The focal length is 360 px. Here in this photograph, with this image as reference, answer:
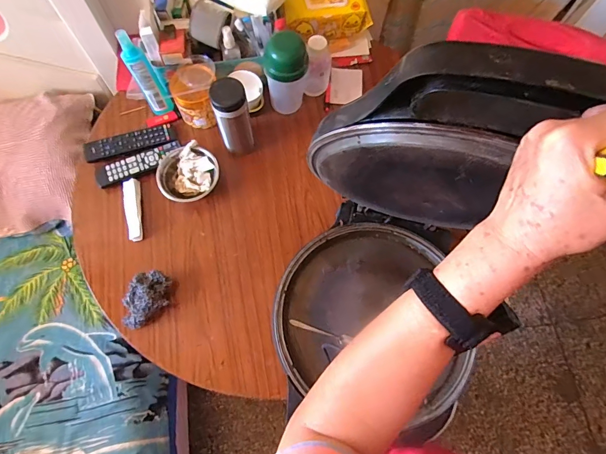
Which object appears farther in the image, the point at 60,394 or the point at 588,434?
the point at 588,434

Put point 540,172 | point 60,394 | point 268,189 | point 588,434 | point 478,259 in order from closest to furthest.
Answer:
point 540,172, point 478,259, point 268,189, point 60,394, point 588,434

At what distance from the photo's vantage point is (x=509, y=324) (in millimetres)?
313

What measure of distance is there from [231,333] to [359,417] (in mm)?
418

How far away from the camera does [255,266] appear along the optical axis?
703 mm

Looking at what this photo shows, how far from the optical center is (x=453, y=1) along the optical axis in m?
1.24

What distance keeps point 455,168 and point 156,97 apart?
24.83 inches

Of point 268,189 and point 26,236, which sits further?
point 26,236

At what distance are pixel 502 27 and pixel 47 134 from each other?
111.0 centimetres

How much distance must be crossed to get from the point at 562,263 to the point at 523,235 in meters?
1.51

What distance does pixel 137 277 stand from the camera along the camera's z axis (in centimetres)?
64.1

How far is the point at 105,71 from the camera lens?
2.874ft

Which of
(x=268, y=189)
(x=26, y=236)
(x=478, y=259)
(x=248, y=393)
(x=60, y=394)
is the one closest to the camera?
(x=478, y=259)

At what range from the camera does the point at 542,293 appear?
1.46 metres

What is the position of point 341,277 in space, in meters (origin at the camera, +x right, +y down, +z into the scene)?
(0.069, 0.092, 0.657)

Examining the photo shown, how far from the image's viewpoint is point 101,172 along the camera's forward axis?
2.383ft

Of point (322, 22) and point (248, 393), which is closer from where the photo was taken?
point (248, 393)

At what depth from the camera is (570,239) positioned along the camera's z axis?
0.818 ft

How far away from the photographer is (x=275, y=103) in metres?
0.78

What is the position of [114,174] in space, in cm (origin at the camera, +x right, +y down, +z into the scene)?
(-39.1, -10.8, 72.8)

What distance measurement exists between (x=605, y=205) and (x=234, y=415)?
132.8 cm

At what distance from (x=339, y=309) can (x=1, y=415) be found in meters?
0.84

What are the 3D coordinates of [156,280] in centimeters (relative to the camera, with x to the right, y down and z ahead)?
(-26.9, 9.9, 64.5)
